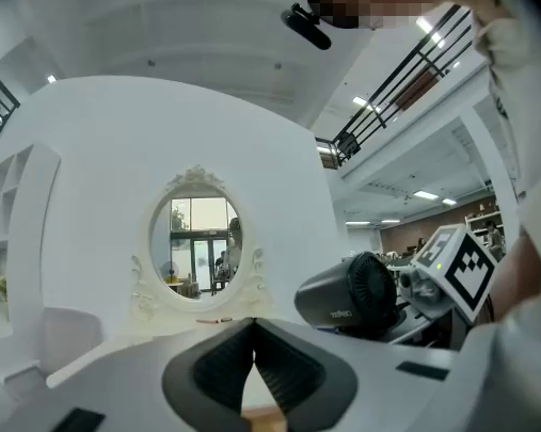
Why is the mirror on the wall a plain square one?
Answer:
It isn't square; it's oval with an ornate frame.
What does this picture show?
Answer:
It shows a wide-angle view past a black gripper toward an ornate oval mirror on a white vanity, with a second marked device on the right, in a bright, high-ceilinged room.
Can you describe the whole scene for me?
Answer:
A black two-fingered gripper reaches over a pale surface toward a white vanity with an ornate oval mirror against a white wall. To the right are a dark rounded device and a white block with black square markers, with part of a person at the edge. Behind them is a large, high-ceilinged indoor space with an upper level behind black railings.
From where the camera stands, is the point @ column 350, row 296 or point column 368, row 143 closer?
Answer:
The point @ column 350, row 296
